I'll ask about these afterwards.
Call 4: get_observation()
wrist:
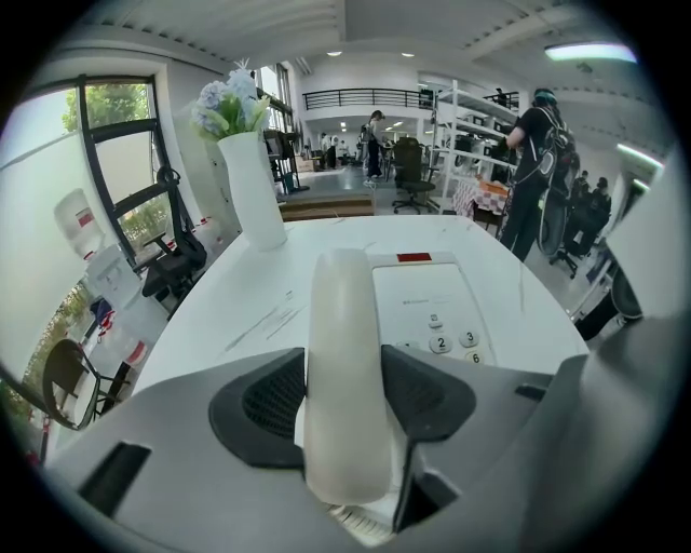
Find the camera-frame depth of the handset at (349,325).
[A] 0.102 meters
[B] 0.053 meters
A
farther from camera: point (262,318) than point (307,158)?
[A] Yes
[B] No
B
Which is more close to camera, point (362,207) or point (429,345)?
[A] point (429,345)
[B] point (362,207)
A
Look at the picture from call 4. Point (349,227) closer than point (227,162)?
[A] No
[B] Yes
A
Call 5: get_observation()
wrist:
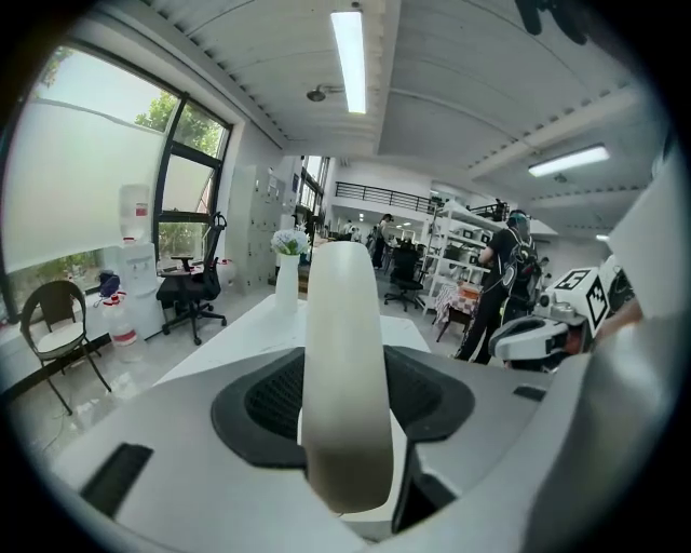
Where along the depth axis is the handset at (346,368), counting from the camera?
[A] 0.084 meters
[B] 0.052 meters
A
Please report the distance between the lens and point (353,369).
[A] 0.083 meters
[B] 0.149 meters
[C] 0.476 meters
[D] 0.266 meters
A
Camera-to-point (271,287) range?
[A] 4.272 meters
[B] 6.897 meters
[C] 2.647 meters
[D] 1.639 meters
C
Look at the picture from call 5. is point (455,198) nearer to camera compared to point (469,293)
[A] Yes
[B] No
B
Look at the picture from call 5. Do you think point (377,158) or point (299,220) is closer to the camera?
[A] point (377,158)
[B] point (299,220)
A
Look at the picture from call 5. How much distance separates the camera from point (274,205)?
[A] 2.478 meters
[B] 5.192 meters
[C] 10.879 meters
A
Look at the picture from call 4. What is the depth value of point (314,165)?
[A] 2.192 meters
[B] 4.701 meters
B
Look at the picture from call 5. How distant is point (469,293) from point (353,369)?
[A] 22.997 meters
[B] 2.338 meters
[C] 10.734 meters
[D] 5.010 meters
B
